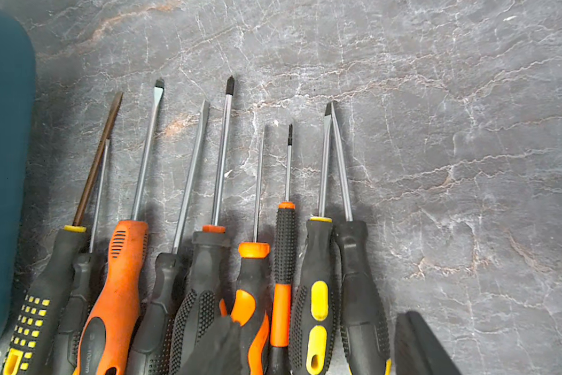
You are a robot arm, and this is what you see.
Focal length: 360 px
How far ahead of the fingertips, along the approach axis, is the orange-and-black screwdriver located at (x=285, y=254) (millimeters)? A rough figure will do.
108
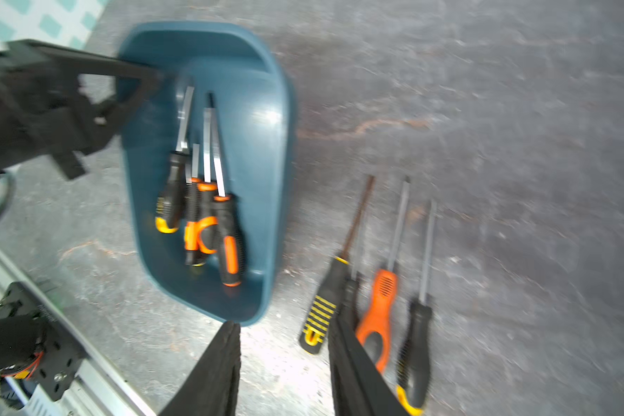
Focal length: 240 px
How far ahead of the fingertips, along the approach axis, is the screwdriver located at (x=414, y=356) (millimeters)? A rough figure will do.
73
